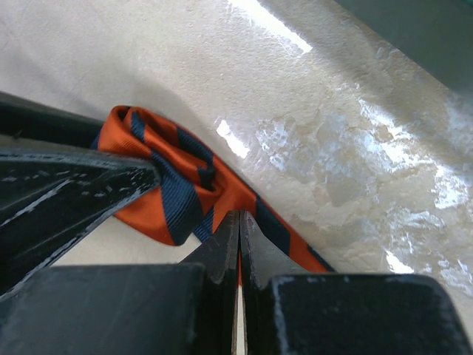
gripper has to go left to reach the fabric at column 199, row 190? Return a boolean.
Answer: true
